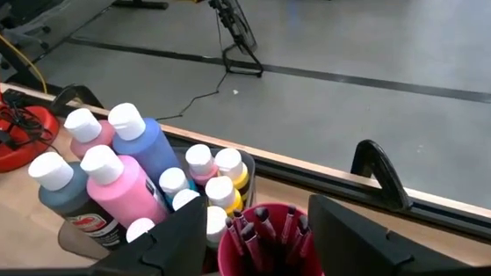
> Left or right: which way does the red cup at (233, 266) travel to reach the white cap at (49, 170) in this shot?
Left
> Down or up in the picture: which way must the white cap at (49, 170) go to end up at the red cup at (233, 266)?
Down
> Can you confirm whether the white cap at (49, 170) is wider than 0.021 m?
Yes
